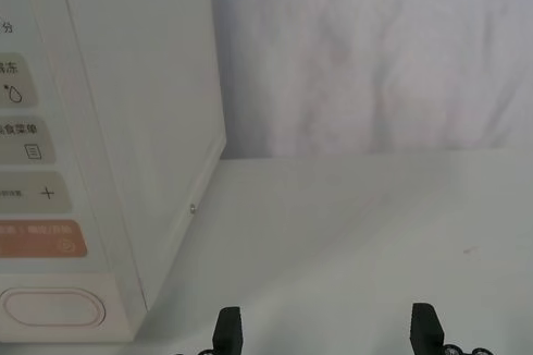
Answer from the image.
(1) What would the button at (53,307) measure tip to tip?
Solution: 55 millimetres
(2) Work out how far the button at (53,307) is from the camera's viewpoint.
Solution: 239 millimetres
